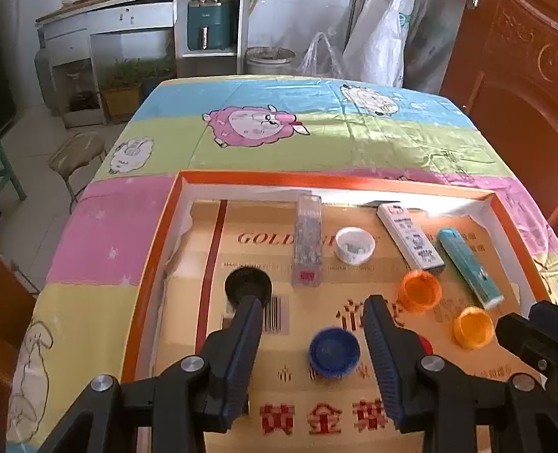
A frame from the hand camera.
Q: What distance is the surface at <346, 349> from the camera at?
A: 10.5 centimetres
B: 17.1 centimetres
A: B: 17.1 centimetres
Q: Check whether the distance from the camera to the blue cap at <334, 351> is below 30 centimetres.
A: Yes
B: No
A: A: Yes
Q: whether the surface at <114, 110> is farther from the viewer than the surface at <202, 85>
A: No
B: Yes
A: B: Yes
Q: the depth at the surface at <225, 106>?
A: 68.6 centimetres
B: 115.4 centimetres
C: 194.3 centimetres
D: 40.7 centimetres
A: D: 40.7 centimetres
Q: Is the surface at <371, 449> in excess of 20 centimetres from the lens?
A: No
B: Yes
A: A: No
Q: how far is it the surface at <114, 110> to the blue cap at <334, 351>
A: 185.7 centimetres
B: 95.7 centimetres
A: A: 185.7 centimetres
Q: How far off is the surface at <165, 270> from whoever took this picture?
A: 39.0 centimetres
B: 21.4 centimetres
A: B: 21.4 centimetres
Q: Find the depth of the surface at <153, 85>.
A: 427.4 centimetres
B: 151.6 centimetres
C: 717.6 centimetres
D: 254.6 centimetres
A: B: 151.6 centimetres
